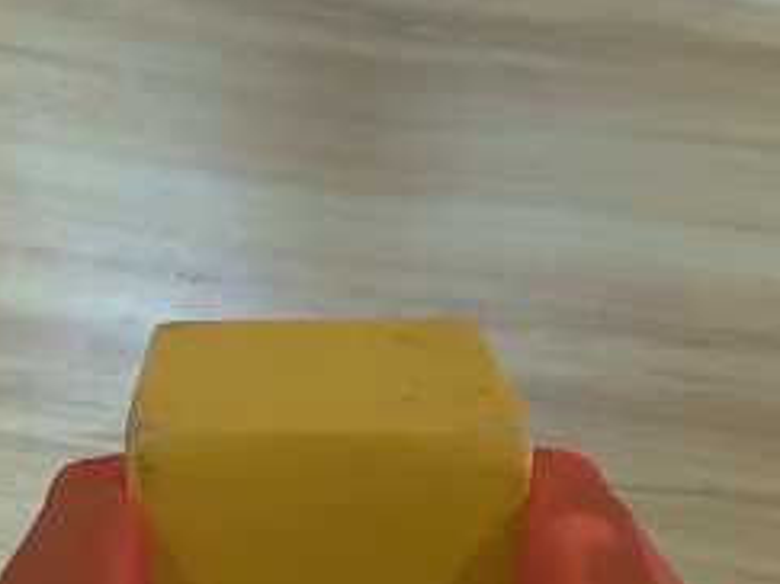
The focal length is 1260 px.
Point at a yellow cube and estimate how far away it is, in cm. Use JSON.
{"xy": [325, 466], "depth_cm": 12.8}
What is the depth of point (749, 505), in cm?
30.3
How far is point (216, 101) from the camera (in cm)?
27.5
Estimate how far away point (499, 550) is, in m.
0.131
